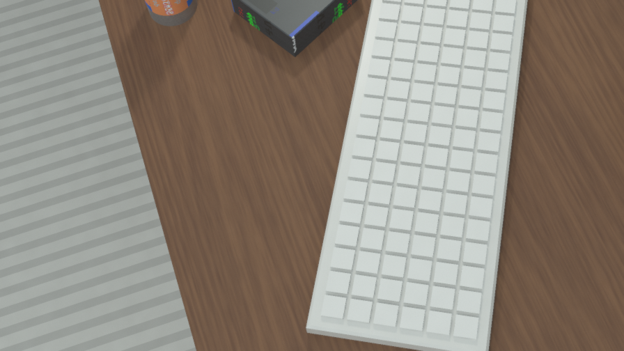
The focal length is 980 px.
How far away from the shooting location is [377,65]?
2.637 ft

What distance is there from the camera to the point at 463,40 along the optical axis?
0.808 m

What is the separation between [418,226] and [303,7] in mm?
218

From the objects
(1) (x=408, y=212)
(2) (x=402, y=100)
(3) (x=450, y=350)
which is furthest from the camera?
(2) (x=402, y=100)

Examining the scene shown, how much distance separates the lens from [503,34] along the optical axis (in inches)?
31.81

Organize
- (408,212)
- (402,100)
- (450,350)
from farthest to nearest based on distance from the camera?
1. (402,100)
2. (408,212)
3. (450,350)

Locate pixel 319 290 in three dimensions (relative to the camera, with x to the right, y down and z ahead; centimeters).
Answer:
(0.5, 8.4, 71.9)

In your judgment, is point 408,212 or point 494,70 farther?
point 494,70

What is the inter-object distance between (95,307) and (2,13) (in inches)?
26.85

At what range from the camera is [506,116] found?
775mm

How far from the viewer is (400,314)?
0.705m

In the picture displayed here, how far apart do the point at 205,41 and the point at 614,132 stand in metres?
0.348

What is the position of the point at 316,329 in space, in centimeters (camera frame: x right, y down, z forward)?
(0.3, 11.1, 70.7)

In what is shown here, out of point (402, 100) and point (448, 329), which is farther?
point (402, 100)

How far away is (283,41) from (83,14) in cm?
122.9

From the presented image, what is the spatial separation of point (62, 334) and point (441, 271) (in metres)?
1.077

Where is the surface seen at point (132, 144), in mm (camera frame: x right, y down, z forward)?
(-329, -57, 1807)

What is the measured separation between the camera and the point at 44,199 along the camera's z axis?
176.7cm

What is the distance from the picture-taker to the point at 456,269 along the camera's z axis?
2.344 ft

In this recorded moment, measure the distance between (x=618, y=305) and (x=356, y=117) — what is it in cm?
24.5

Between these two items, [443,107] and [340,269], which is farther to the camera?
[443,107]

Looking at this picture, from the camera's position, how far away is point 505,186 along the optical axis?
0.747 m

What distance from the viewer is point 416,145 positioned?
30.14 inches
